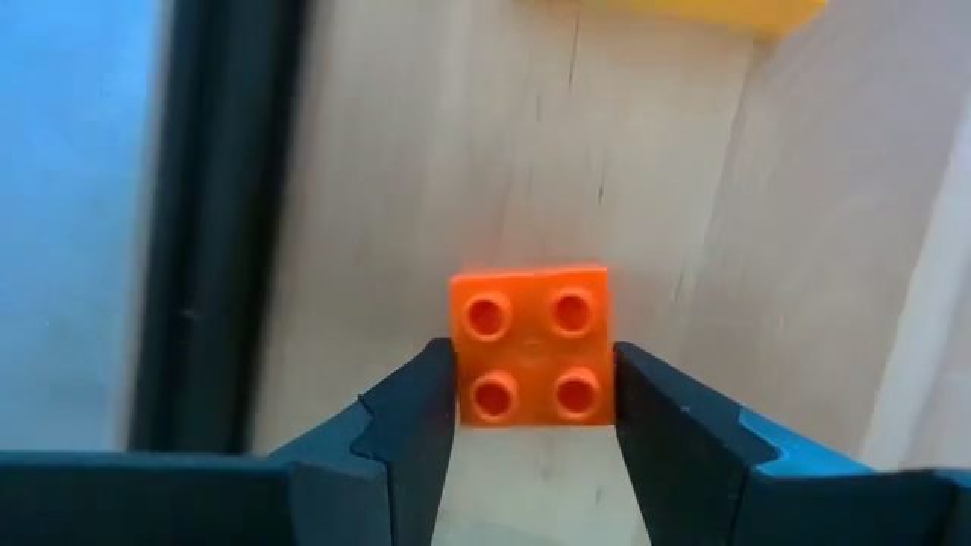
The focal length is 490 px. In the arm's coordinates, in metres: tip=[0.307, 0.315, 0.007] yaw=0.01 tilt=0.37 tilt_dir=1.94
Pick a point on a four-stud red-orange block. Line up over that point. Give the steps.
Four-stud red-orange block: pixel (531, 316)
Spot straight below the gripper: (534, 364)
Gap right in the picture ≈ 0.000 m
Gap up in the picture ≈ 0.012 m
Picture right, in the arm's axes = (cos(yaw), sin(yaw)) = (cos(0.01), sin(0.01)) = (1.000, 0.010)
Picture up, in the arm's axes = (-sin(yaw), cos(yaw)) = (-0.010, 1.000)
Move = gap right × picture right + gap up × picture up = 0.000 × (1.000, 0.010) + 0.012 × (-0.010, 1.000) = (0.000, 0.012) m
New position = tip + move = (0.307, 0.315) + (0.000, 0.012) = (0.307, 0.327) m
Distance to move = √(0.000² + 0.012²) = 0.012 m
Lined up to begin with (within 0.02 m)? 0.012 < 0.02, so yes
